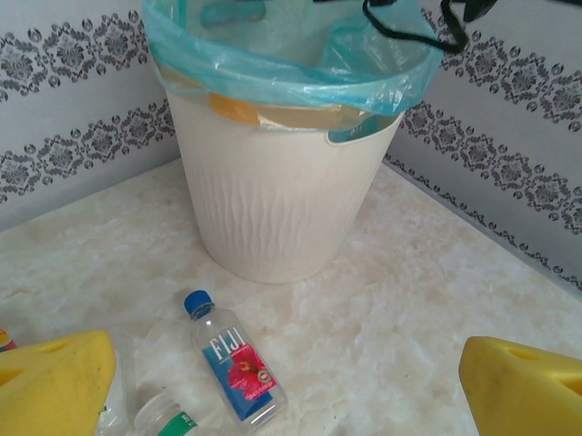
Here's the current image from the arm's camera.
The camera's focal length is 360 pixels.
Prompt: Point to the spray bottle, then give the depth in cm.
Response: Not in frame.

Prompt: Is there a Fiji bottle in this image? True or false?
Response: True.

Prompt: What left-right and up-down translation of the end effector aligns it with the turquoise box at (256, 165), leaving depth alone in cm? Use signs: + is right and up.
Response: Not in frame.

